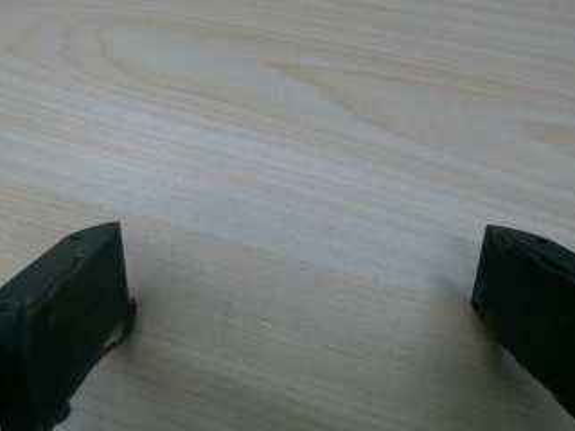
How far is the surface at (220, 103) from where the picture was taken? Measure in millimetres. I'd estimate 129 mm.
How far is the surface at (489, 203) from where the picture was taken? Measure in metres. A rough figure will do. It's about 0.12 m away.
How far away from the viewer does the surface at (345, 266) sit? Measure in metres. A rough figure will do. Roughly 0.11 m.
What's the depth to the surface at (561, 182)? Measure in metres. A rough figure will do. Approximately 0.12 m.
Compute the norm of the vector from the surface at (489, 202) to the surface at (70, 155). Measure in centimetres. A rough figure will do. About 13 cm apart.
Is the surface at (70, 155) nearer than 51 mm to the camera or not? No
